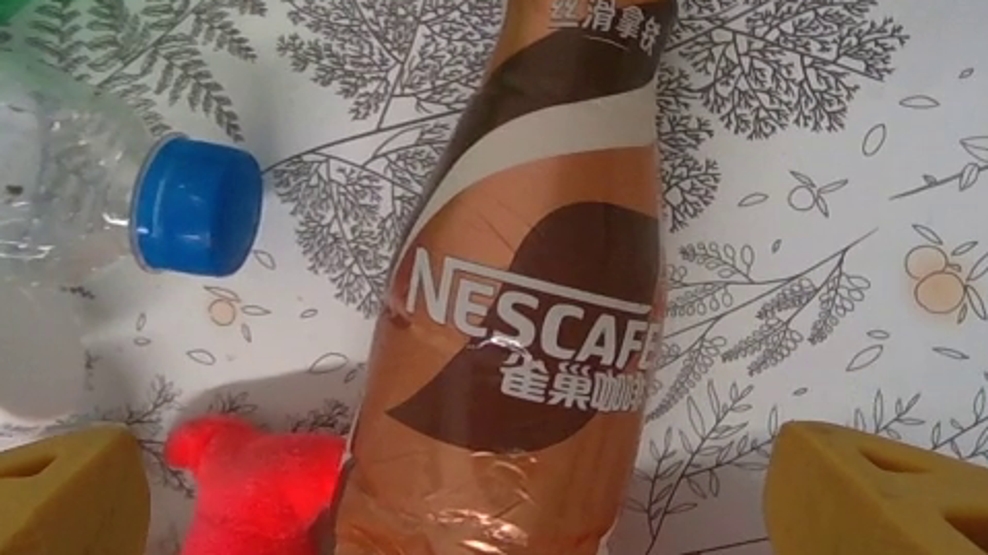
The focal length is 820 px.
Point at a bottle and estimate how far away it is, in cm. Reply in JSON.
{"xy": [494, 444], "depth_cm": 14.2}
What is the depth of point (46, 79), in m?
0.19
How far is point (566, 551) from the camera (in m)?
0.15
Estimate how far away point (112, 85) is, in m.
0.22
